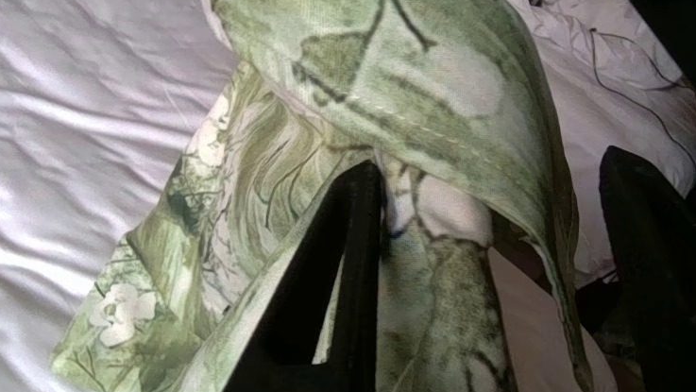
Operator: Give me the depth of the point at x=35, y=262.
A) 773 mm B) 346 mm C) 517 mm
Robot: C
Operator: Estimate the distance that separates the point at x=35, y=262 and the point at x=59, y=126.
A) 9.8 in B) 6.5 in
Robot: B
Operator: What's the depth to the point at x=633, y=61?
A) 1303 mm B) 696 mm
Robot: A
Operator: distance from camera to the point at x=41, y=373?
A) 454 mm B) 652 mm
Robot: A
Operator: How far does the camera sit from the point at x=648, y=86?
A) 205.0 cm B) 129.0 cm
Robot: B
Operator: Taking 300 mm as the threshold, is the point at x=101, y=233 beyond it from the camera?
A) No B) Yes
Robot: B
